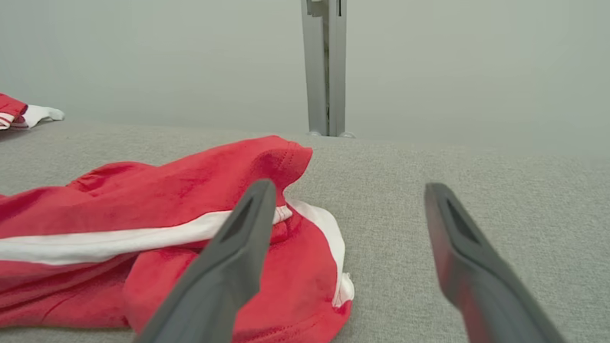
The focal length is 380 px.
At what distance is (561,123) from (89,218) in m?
0.752

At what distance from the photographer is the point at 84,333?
0.783 feet

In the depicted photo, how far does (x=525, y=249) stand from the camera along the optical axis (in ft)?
0.887

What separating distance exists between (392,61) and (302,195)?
440 mm

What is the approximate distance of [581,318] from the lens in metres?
0.220

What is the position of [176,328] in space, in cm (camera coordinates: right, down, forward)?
(-2.2, 2.7, 6.7)

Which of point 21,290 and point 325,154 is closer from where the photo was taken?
point 21,290

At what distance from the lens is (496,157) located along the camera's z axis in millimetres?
402

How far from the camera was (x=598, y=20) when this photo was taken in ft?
1.872

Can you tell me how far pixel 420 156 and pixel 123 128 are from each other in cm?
39.0

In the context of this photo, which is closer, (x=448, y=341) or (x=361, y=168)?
(x=448, y=341)

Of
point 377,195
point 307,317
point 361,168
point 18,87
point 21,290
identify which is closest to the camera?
point 307,317

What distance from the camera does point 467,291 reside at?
75 mm

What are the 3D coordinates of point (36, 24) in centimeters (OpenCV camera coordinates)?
(-55.9, -30.6, 80.9)

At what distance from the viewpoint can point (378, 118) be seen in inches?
29.43

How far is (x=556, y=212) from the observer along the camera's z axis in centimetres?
31.0

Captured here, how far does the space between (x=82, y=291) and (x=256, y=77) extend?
582 mm

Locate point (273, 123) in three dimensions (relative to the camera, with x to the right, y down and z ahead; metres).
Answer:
(-0.064, -0.100, 0.799)

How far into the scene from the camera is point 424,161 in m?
0.396

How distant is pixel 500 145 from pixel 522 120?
0.062m

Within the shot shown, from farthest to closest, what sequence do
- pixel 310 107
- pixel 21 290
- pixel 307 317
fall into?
pixel 310 107 → pixel 21 290 → pixel 307 317

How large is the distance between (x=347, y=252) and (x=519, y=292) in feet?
0.702

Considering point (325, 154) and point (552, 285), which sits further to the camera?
point (325, 154)
